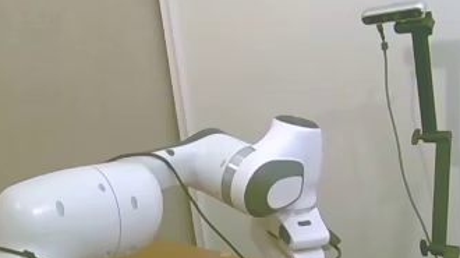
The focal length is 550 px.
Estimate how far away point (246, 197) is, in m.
0.736
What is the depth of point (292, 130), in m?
0.777
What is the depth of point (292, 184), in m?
0.758
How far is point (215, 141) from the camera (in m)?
0.800
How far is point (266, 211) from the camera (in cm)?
75.0
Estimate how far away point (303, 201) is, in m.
0.822
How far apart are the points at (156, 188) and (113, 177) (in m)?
0.054
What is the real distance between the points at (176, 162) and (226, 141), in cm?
8.1
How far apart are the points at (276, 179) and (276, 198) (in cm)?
3.1
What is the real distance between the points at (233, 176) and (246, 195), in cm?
3.4
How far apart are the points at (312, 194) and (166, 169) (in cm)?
23.2
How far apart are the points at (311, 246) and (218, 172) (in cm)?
17.7
